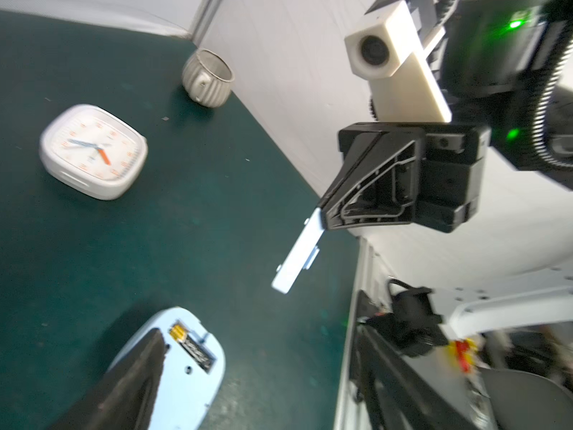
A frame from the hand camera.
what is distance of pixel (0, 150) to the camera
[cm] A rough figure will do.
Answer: about 21 centimetres
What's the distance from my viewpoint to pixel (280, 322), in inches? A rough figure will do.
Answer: about 15 inches
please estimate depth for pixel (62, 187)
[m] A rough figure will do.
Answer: about 0.24 metres
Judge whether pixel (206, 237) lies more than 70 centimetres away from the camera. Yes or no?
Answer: no
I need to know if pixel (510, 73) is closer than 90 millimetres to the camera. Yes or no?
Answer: no
